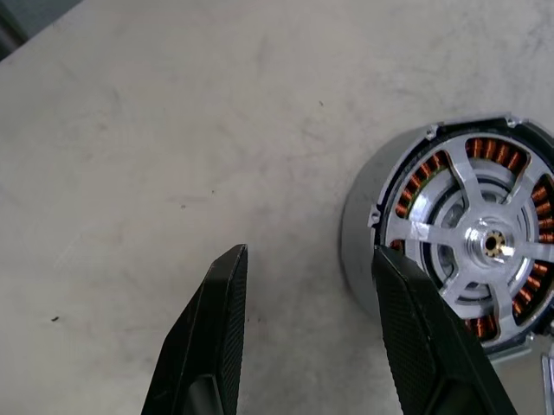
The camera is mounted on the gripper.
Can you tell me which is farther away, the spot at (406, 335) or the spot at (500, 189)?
The spot at (500, 189)

